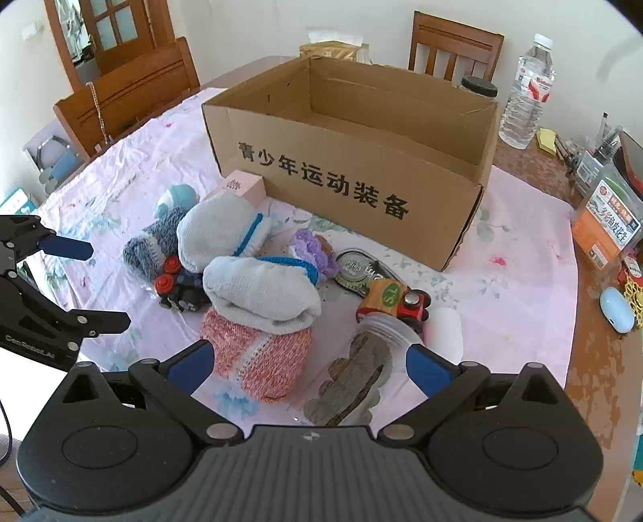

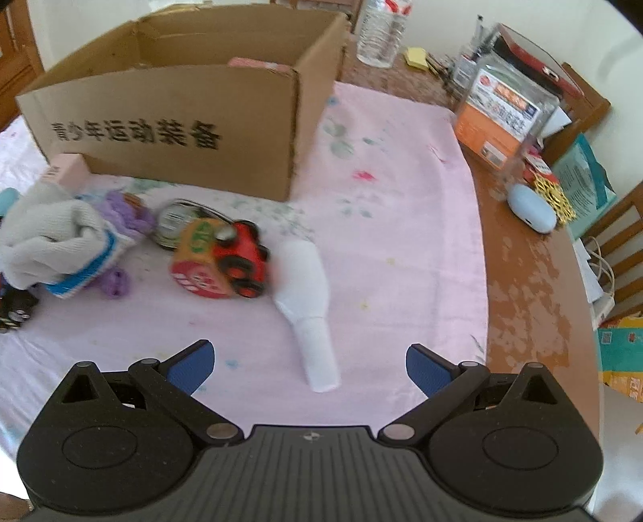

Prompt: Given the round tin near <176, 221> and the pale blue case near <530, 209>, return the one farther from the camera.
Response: pale blue case

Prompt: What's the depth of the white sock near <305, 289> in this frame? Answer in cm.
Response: 17.2

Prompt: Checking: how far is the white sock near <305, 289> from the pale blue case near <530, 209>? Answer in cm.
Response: 24.1

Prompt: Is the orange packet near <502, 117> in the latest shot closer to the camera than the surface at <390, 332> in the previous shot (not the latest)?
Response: Nope.

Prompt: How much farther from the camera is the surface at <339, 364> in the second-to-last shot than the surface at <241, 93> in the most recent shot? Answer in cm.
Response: 5.1

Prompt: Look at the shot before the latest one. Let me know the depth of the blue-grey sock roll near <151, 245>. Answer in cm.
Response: 23.7

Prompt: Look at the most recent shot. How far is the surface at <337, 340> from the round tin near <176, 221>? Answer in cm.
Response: 13.3

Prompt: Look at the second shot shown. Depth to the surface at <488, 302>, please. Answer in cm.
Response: 19.7

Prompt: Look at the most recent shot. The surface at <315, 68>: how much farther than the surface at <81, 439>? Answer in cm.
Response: 12.5

